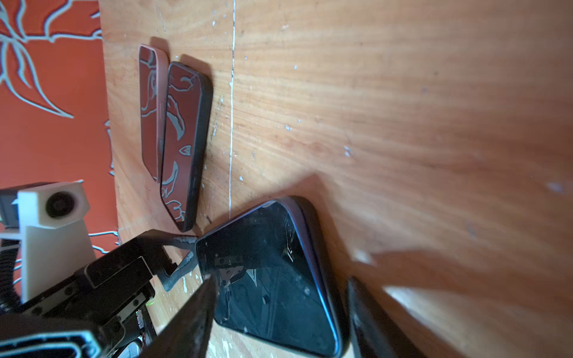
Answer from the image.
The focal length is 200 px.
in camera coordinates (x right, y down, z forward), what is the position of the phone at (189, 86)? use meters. (-0.075, -0.068, 0.168)
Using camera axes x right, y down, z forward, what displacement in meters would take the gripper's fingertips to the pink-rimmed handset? (-0.132, -0.160, 0.118)
